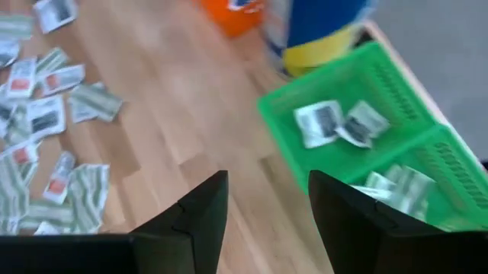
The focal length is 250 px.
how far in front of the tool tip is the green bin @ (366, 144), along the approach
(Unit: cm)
17.9 centimeters.
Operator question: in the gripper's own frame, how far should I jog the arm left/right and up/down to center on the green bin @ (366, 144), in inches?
Right: 5.2 inches / down: 2.3 inches.
